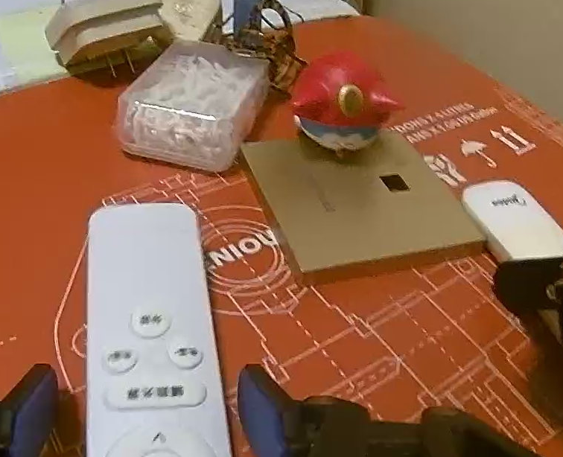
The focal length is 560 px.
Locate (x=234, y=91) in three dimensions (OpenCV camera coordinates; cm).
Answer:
(-2.2, -6.8, 27.2)

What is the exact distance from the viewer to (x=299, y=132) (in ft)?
0.967

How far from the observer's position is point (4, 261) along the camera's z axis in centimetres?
19.8

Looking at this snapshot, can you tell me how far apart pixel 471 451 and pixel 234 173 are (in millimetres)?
191

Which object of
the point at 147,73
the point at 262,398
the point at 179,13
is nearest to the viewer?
the point at 262,398

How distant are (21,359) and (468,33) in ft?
3.044

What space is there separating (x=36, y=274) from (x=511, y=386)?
0.602 feet

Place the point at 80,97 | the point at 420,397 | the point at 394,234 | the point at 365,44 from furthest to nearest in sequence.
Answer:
the point at 365,44 → the point at 80,97 → the point at 394,234 → the point at 420,397

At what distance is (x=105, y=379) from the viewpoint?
0.471 ft

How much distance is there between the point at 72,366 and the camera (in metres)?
0.167

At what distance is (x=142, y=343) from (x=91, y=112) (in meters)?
0.180

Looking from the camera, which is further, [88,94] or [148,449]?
[88,94]

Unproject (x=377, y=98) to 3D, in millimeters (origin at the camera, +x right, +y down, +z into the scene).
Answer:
(44, -57, 240)

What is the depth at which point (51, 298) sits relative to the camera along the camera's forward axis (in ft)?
0.619

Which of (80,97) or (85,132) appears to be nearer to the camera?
(85,132)

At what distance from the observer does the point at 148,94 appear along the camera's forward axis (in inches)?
10.04

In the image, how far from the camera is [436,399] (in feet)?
0.585

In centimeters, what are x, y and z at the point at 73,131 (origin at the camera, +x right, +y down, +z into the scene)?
(-10.8, -5.2, 27.5)

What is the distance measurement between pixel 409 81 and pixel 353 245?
0.617 feet

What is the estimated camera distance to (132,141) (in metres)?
0.253

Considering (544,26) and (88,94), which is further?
(544,26)

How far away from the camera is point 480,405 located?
0.178m

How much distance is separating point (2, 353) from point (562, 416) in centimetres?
20.1
